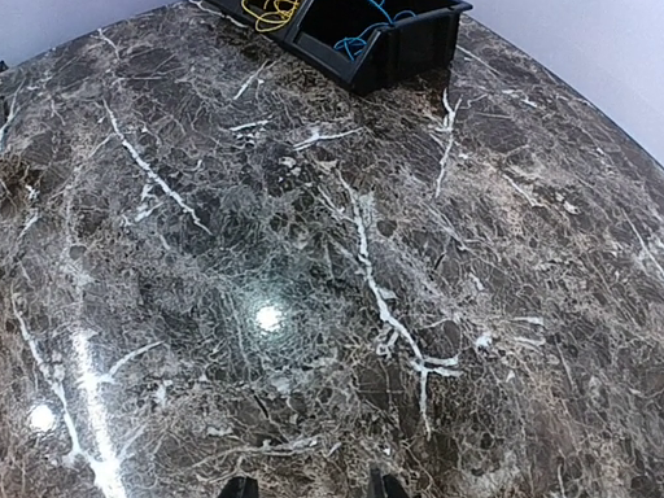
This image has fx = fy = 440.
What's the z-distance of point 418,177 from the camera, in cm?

37.8 cm

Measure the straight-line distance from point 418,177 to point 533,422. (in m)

0.221 m

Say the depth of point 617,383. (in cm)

26.2 cm

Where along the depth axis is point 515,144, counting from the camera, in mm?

408 mm

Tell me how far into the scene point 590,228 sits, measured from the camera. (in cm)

34.5 cm

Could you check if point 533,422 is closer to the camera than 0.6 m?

yes

